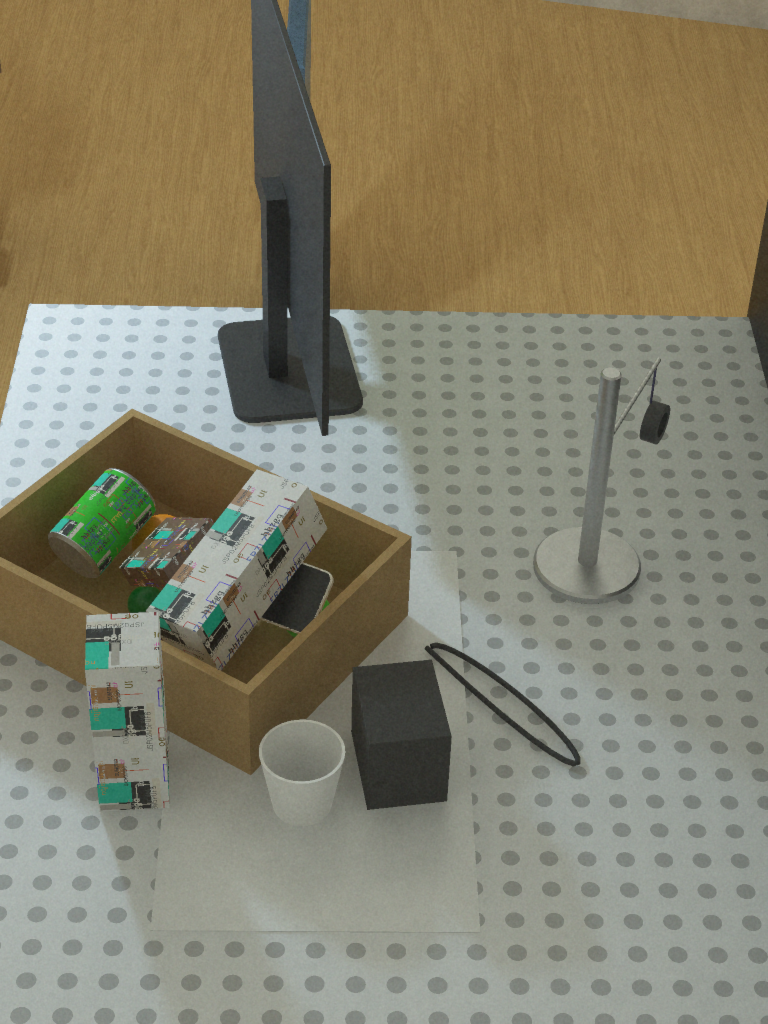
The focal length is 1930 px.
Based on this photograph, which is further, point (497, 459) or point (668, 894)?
point (497, 459)

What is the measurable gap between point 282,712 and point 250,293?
2.009 m

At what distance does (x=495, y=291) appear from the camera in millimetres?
3947

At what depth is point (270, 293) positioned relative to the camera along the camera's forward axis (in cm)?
245.5

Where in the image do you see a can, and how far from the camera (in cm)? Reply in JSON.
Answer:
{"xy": [102, 523], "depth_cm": 215.2}

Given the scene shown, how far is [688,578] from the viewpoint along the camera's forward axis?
227.5 centimetres

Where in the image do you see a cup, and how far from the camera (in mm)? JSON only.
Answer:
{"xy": [302, 762], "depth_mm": 1998}

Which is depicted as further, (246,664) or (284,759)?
(246,664)

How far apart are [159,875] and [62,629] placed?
31.1 centimetres

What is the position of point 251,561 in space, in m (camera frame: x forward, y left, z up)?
(2.020, 0.139, -0.052)

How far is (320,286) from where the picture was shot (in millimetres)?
2160

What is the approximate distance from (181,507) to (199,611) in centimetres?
35.9

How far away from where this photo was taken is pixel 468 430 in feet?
8.143

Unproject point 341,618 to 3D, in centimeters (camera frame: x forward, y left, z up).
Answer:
(206.1, 4.5, -11.4)

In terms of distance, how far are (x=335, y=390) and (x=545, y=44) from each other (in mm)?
2527

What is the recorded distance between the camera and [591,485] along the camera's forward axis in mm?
2189

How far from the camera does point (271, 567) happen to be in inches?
80.82

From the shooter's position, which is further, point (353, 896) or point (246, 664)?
point (246, 664)

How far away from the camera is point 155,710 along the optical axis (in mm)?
1888
